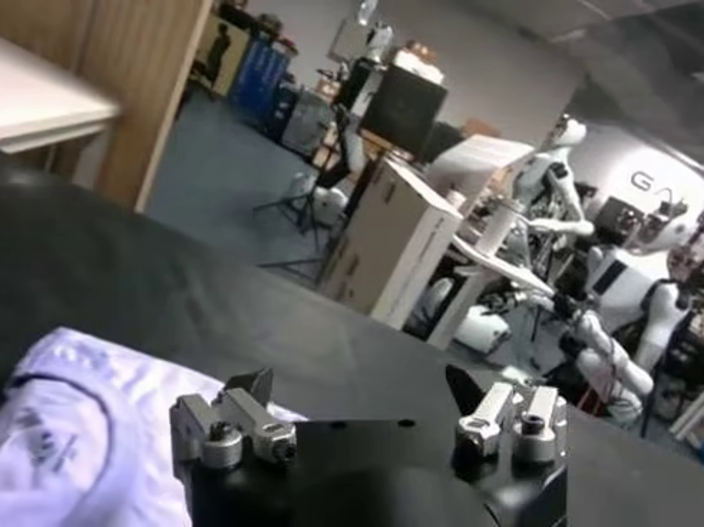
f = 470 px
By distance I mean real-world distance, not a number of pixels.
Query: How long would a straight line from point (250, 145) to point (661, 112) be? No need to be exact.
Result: Just about 5.4 m.
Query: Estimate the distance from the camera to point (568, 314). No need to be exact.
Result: 1.7 m from the camera.
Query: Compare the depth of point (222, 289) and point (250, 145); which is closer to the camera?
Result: Point (222, 289).
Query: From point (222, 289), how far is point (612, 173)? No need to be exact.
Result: Around 7.2 m.
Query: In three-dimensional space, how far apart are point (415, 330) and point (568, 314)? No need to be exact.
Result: My estimate is 1.1 m.
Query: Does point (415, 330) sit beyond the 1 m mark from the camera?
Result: Yes.
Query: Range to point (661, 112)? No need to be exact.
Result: Maybe 6.3 m.
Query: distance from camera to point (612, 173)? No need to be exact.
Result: I'd estimate 6.5 m.
